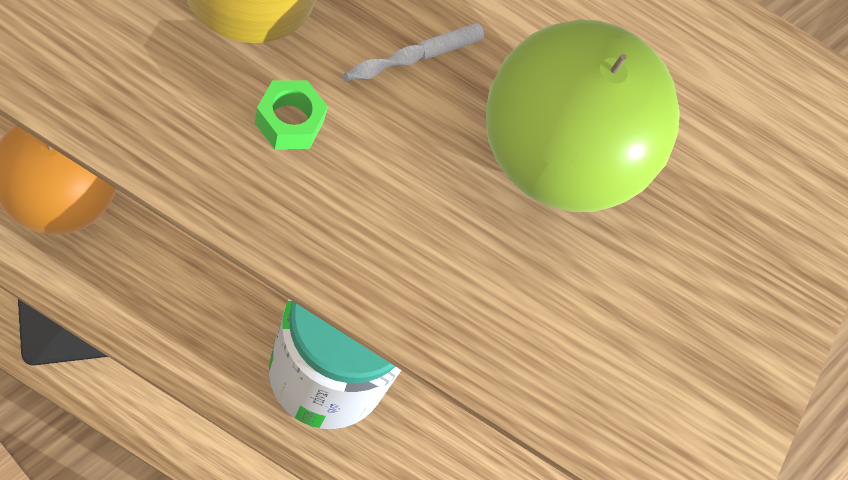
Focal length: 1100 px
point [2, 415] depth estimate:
92.9 centimetres
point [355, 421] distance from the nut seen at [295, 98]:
28.5 centimetres
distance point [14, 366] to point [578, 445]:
64.9 centimetres
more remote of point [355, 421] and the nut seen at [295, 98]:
point [355, 421]
